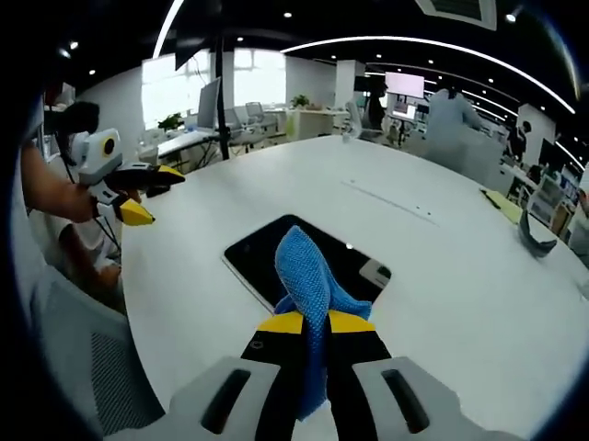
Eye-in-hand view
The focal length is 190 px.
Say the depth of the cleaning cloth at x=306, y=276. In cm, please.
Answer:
11.1 cm
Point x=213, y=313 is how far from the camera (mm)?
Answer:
214 mm
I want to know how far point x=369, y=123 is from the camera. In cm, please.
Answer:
204.7 cm
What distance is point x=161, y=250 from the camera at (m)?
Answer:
0.301 m
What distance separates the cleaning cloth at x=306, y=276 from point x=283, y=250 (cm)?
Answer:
2.4 cm
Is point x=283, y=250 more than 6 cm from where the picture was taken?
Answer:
yep
